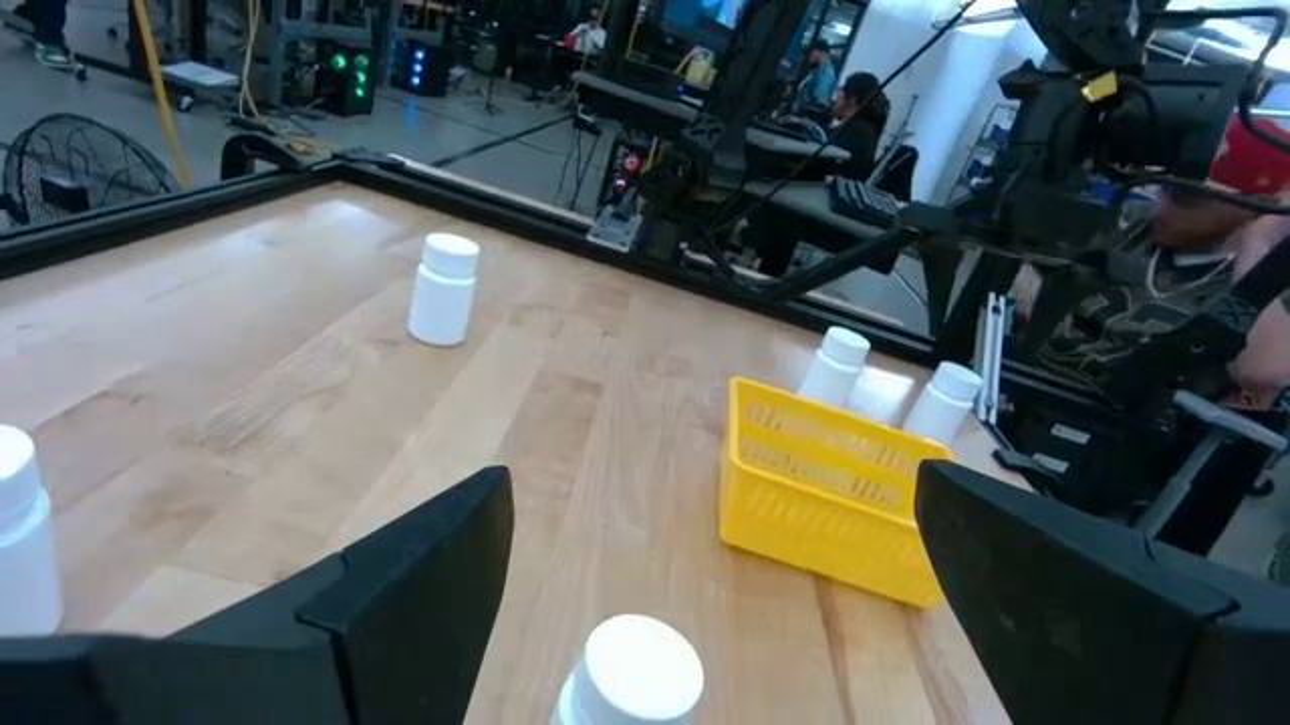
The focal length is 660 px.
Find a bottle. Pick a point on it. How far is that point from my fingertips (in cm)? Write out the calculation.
Where the fingertips would meet: pixel (711, 484), depth ~ 11.0 cm
Bottle: pixel (633, 685), depth ~ 17.7 cm
Forward = object depth - fingertip depth = 17.7 - 11.0 = 6.7 cm
Right of the fingertips ~ -1.5 cm
Down from the fingertips ~ 6.7 cm
Straight-line distance = sqrt(forward**2 + right**2 + down**2) = sqrt(6.7**2 + (-1.5)**2 + 6.7**2) = 9.6 cm
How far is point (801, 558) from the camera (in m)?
0.346
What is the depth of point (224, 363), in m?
0.357
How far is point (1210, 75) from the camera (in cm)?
42.1
